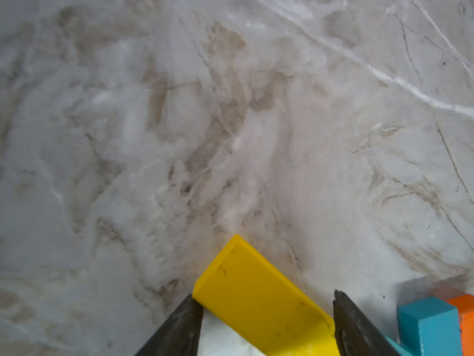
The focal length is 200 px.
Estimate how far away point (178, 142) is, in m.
0.097
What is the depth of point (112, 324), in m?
0.088
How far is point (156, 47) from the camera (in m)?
0.096
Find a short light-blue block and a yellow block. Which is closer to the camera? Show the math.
Short light-blue block: at (430, 334), depth ~ 11.5 cm
Yellow block: at (241, 288), depth ~ 8.9 cm
Compare the depths: 8.9 < 11.5
Closer: yellow block
